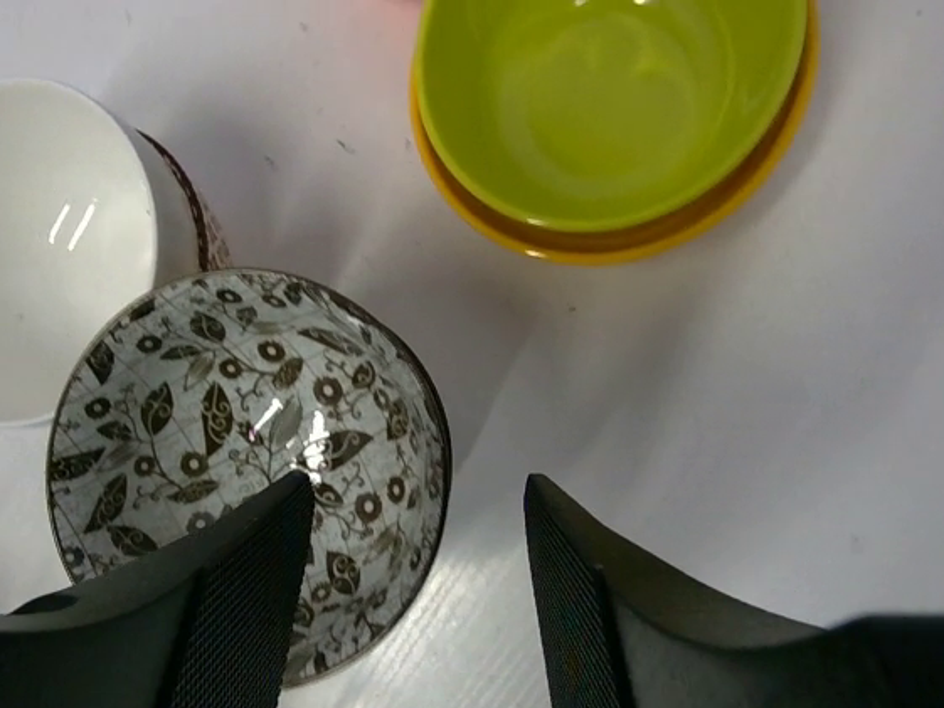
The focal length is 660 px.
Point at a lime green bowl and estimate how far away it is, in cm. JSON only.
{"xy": [613, 93], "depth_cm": 23.4}
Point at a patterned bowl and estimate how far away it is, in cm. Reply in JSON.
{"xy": [243, 429], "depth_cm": 22.9}
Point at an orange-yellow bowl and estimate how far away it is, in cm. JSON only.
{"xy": [647, 236], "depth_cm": 19.9}
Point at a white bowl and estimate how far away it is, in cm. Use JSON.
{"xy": [15, 236], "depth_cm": 25.1}
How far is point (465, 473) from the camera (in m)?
0.265
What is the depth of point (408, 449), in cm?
20.9
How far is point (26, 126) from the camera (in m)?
0.231
